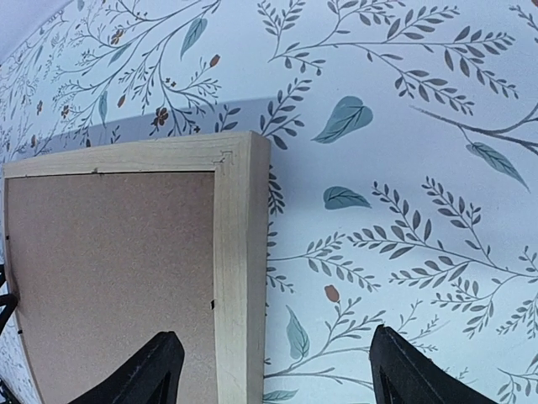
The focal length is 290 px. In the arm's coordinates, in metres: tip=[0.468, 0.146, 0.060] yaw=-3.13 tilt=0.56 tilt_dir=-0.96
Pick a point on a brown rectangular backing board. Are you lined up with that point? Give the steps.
Brown rectangular backing board: at (111, 250)
Where the gripper would land: (307, 301)
Offset right in the picture ≈ -0.128 m
Offset up in the picture ≈ 0.022 m
Picture right, in the arm's axes = (cos(yaw), sin(yaw)) = (cos(-3.13), sin(-3.13)) = (-1.000, -0.012)
Picture up, in the arm's axes = (-sin(yaw), cos(yaw)) = (0.012, -1.000)
Move = offset right × picture right + offset up × picture up = -0.128 × (-1.000, -0.012) + 0.022 × (0.012, -1.000) = (0.128, -0.020) m
New position = tip + move = (0.468, 0.146) + (0.128, -0.020) = (0.596, 0.126) m
Length of the move = √(0.128² + (-0.020)²) = 0.130 m
Lined up (within 0.02 m)? 0.130 ≥ 0.02, so no
